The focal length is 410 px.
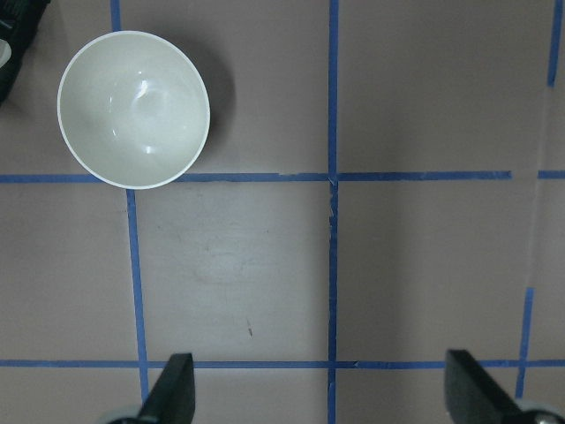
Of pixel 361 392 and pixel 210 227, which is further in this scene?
pixel 361 392

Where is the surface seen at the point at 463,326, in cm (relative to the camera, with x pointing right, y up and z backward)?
(22.3, -14.1, -51.1)

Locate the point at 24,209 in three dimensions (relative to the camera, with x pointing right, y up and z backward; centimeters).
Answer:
(-31.4, 0.5, -49.2)

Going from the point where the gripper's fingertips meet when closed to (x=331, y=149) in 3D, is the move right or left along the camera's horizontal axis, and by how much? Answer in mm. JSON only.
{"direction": "right", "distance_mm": 41}

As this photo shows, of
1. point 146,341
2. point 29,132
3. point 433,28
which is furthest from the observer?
point 146,341

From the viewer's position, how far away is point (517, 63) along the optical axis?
0.453 metres

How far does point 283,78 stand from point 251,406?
0.414m

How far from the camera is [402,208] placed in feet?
1.591

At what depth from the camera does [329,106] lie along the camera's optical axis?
0.464 metres

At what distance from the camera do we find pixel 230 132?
0.473m

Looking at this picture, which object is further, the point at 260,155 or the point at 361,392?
the point at 361,392

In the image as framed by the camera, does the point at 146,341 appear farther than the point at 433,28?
Yes

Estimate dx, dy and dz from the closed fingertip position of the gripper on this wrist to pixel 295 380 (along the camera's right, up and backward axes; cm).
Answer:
(0.1, -15.7, -36.7)

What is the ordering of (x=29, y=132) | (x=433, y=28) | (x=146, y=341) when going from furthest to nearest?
1. (x=146, y=341)
2. (x=29, y=132)
3. (x=433, y=28)

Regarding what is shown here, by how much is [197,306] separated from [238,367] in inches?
3.80

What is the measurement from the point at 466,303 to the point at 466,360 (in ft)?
1.350

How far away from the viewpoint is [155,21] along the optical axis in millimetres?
454

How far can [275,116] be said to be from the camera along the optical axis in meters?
0.468

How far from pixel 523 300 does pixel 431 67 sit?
0.304 metres

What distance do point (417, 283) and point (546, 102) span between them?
0.827 feet

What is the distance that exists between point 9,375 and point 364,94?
0.572 metres

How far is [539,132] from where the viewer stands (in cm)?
46.6

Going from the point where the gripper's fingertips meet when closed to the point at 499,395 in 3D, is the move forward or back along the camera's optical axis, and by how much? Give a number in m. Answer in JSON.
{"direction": "back", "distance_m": 0.047}

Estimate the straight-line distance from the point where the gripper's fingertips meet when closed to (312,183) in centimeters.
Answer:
33.5

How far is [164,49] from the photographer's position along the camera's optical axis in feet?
1.340

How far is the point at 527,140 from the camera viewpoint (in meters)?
0.468

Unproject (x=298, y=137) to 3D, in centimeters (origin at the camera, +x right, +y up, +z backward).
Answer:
(1.6, 8.8, -47.2)
